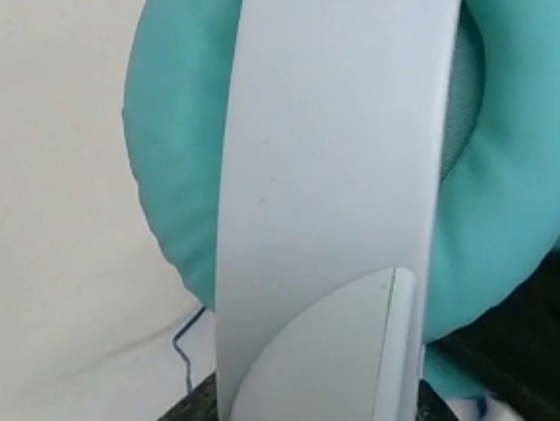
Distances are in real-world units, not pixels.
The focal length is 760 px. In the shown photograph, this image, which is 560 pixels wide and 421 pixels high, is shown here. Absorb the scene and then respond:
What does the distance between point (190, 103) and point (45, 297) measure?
27.8cm

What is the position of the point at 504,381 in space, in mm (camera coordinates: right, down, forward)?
(49, 37, 159)

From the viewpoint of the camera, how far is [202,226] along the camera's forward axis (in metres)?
0.131

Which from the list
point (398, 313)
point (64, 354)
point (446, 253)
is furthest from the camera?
point (64, 354)

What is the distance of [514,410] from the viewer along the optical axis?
15.8 cm

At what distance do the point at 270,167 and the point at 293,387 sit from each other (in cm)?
3.1

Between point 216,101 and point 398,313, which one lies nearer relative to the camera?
point 398,313

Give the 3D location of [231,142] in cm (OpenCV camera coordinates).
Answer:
(-0.7, -0.9, 11.1)

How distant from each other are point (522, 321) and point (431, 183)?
69 millimetres

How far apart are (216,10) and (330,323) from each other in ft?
0.183

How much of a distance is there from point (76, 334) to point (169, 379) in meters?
0.051

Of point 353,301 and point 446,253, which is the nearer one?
point 353,301

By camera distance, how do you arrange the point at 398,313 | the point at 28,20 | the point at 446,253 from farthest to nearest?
1. the point at 28,20
2. the point at 446,253
3. the point at 398,313

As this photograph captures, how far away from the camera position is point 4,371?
0.355 m

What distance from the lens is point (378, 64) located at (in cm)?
10.6

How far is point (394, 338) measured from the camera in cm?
10.1

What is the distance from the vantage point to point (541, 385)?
0.512 ft

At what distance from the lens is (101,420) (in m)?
0.364

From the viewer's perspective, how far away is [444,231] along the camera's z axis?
127 mm

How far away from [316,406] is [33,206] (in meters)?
0.329

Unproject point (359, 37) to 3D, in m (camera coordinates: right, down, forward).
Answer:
(0.011, -0.023, 0.108)

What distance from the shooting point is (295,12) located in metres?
0.111

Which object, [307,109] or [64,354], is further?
[64,354]
